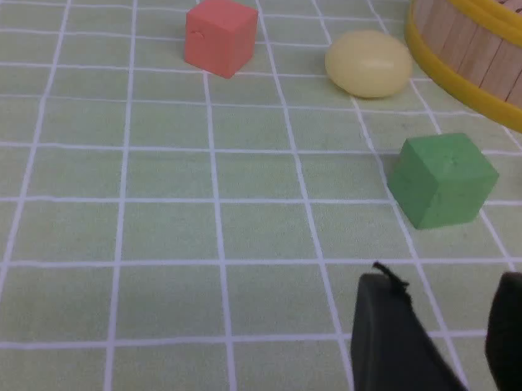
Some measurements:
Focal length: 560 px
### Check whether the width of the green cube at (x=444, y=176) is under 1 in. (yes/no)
no

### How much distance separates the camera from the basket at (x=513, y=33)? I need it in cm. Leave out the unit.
33.4

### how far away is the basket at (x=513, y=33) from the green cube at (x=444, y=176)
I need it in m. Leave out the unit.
0.124

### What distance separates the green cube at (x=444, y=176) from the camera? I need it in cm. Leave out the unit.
27.0

